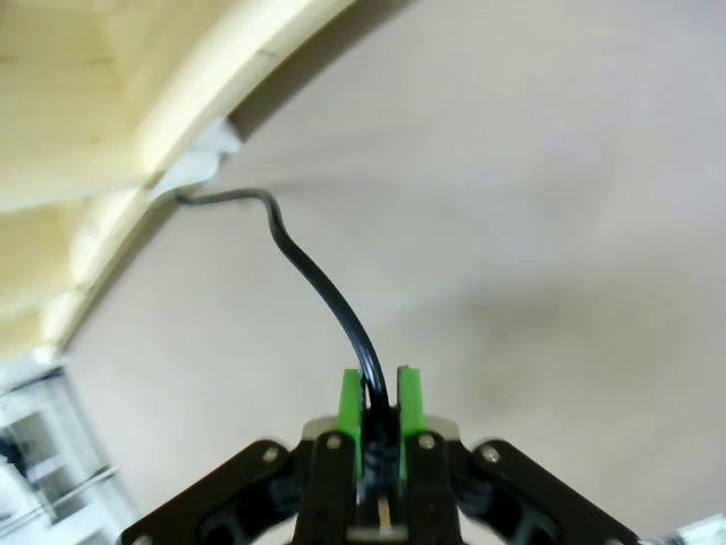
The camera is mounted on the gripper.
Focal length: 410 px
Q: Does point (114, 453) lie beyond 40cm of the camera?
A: yep
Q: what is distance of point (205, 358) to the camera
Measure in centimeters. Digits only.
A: 37.0
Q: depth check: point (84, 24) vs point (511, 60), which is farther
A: point (84, 24)
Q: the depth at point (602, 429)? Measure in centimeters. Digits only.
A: 21.2
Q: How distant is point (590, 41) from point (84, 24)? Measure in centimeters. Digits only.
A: 35.5
